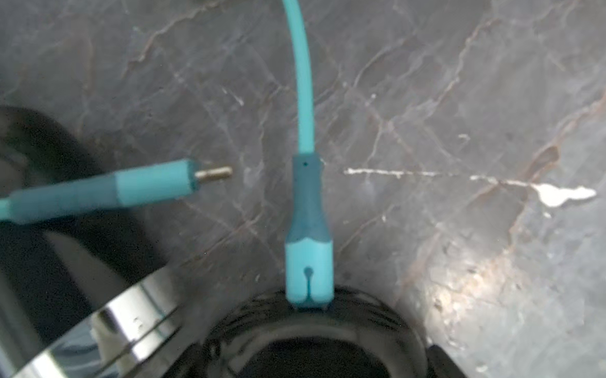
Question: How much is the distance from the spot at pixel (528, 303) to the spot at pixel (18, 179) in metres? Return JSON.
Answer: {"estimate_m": 0.126}

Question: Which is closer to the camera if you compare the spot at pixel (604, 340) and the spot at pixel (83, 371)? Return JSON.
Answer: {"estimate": "spot at pixel (83, 371)"}

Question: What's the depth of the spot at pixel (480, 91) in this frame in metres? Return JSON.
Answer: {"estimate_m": 0.091}

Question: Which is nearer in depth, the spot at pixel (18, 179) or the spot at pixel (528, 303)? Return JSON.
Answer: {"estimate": "spot at pixel (18, 179)"}

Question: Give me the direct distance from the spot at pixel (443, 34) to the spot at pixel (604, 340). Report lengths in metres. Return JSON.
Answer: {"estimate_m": 0.091}

